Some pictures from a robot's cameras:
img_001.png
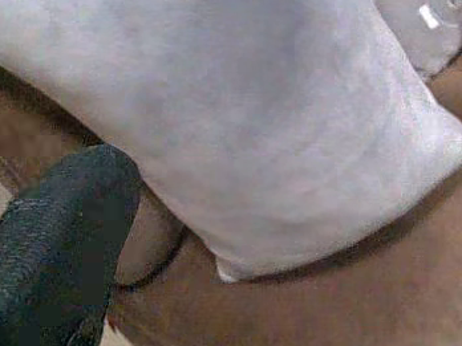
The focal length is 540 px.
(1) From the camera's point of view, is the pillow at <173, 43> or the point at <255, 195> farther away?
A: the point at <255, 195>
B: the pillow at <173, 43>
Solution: A
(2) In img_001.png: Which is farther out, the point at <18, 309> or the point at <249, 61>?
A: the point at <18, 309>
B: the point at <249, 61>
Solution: B
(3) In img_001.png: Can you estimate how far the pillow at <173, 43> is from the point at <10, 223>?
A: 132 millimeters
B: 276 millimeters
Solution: B
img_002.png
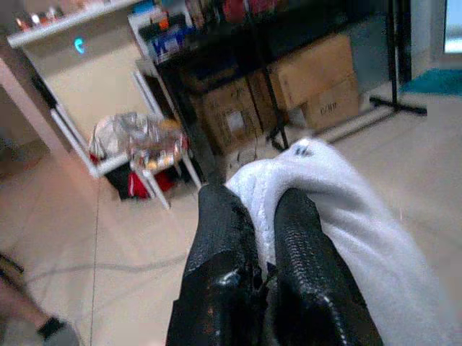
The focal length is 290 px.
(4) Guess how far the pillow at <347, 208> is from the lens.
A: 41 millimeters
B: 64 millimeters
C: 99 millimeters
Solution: C
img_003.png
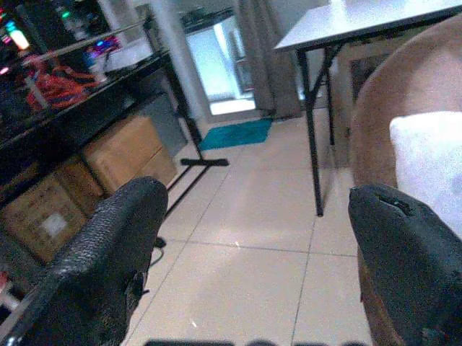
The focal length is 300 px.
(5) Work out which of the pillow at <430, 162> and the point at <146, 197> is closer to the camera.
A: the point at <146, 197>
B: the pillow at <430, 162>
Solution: A
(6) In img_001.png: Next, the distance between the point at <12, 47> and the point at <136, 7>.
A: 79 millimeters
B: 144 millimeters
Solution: A
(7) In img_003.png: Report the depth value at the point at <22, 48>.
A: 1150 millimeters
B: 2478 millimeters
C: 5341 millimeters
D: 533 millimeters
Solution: A
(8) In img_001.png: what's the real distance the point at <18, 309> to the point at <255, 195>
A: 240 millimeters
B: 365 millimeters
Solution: B
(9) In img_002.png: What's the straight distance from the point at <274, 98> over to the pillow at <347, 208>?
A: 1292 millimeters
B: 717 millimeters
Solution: A
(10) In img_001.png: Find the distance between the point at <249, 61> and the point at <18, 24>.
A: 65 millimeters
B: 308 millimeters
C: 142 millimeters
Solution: C
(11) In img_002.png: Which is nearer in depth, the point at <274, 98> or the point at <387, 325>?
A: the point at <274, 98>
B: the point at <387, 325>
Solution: B
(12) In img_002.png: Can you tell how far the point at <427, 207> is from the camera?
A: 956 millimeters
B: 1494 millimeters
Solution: A
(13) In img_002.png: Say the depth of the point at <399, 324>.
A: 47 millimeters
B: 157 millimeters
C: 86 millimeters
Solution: C
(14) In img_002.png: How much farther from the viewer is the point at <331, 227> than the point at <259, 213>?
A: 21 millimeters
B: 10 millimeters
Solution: A
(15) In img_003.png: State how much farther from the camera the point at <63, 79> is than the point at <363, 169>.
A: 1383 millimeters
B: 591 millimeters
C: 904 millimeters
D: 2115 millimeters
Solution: B
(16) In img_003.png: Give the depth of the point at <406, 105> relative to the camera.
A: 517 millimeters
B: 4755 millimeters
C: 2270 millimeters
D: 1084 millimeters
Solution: A
